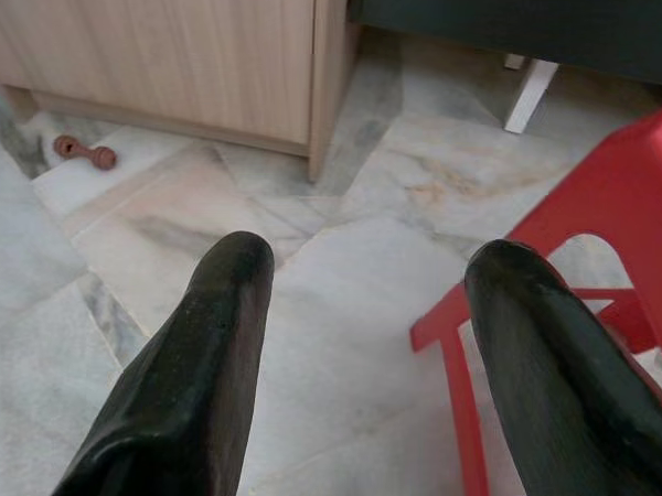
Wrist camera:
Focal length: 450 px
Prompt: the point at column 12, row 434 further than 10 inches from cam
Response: yep

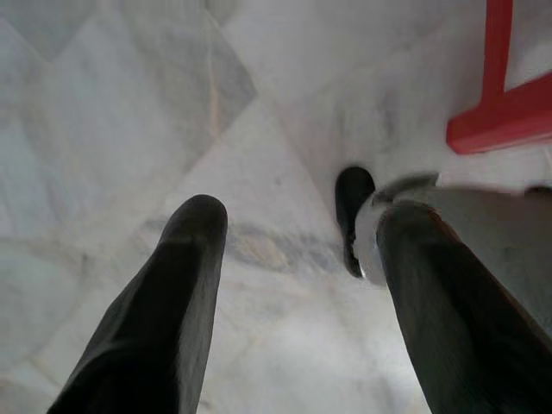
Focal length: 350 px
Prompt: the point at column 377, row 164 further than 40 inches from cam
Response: nope

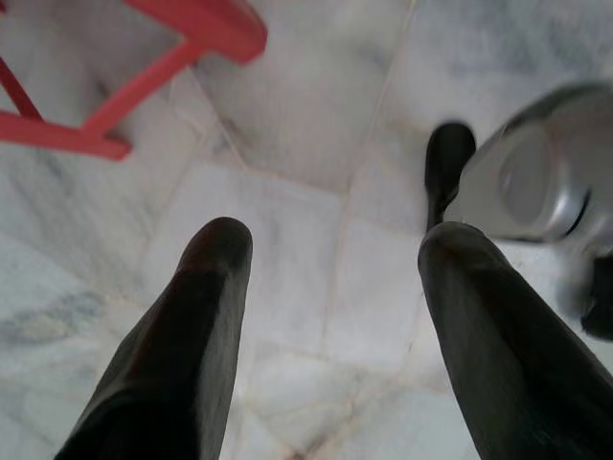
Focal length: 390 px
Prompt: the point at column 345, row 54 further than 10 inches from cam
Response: yep

